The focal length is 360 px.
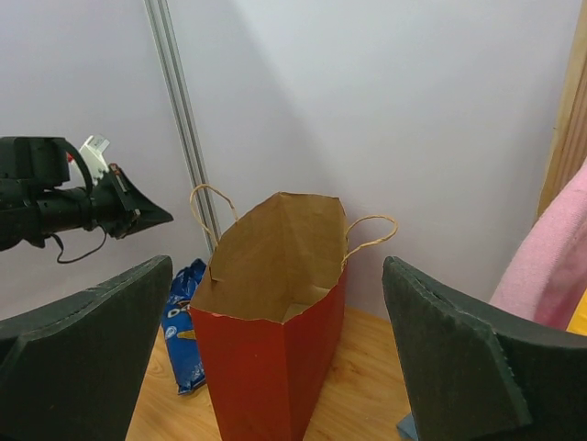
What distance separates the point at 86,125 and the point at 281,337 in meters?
0.574

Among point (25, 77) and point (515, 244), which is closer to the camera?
point (515, 244)

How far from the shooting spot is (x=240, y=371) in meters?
0.418

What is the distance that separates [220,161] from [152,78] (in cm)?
22.3

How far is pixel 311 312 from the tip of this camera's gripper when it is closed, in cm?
25.5

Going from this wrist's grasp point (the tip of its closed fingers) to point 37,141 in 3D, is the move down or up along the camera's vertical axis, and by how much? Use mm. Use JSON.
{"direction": "up", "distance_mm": 113}

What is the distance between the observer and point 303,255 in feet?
2.313

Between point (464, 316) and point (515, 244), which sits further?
point (515, 244)

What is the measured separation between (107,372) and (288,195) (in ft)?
1.802

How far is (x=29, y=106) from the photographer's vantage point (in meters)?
0.599

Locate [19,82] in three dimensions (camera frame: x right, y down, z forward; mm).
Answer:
(-447, -224, 582)

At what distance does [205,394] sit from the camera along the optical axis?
1.978ft

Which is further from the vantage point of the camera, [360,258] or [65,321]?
[360,258]

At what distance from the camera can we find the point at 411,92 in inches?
19.46

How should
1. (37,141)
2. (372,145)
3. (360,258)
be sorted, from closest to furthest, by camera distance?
(37,141) → (372,145) → (360,258)

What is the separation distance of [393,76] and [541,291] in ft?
1.369

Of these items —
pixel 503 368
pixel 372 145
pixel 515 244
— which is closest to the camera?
pixel 503 368

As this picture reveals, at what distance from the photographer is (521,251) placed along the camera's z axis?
0.539 ft

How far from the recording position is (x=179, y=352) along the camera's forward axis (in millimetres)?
661

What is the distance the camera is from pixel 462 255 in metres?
0.548

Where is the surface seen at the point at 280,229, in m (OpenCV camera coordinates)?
(-0.020, 0.020, 0.666)

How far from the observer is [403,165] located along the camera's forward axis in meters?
0.547

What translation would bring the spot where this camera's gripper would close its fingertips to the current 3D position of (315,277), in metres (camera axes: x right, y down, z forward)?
(0.055, 0.101, 0.574)

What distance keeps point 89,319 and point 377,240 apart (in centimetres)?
58.3

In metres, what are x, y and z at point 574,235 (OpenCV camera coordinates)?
(0.123, 0.008, 0.153)

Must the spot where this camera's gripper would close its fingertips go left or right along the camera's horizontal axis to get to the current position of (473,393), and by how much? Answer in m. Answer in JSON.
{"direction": "right", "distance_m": 0.046}

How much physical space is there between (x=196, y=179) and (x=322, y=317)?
1.885 ft
